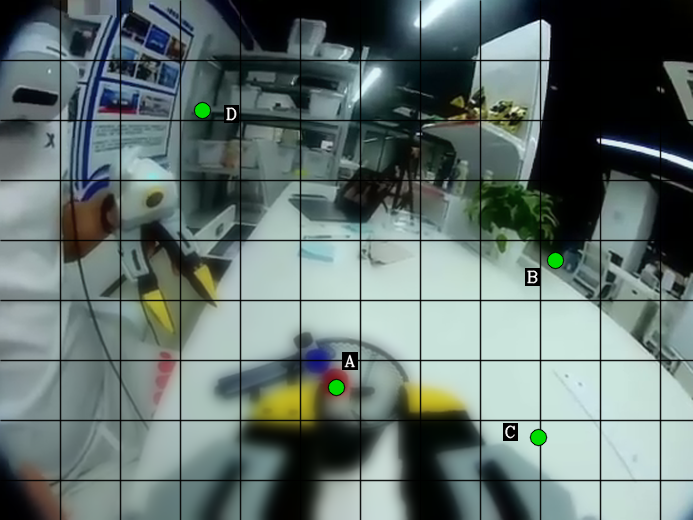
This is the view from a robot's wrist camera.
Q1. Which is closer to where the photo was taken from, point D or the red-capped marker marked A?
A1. red-capped marker marked A

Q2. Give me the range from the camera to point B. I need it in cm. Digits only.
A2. 418.3

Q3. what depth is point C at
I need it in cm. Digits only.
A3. 20.9

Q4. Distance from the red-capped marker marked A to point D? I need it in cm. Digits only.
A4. 285.5

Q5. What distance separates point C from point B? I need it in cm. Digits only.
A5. 567.4

